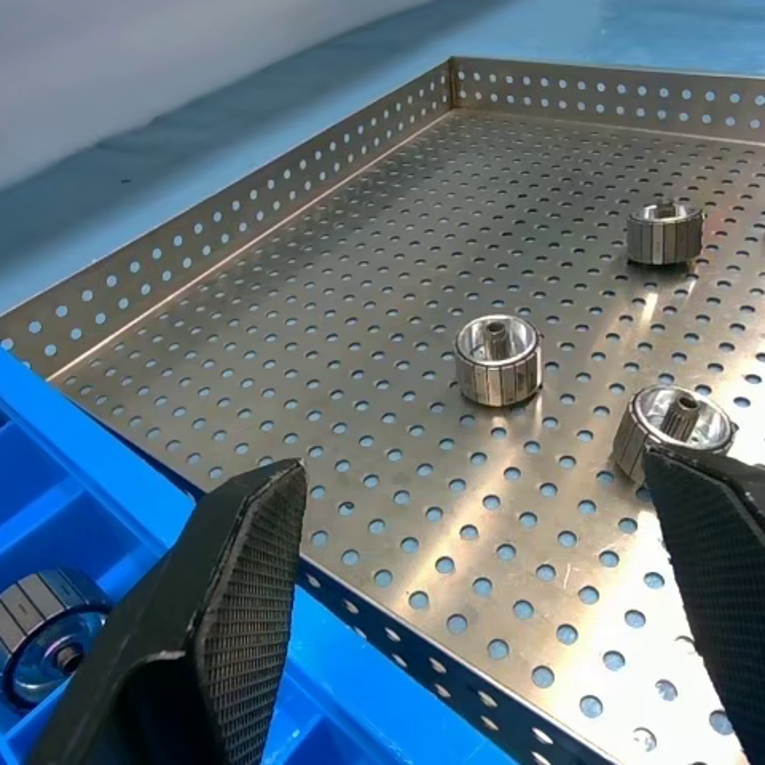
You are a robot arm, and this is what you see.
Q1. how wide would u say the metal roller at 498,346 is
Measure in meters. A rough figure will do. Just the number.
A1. 0.04

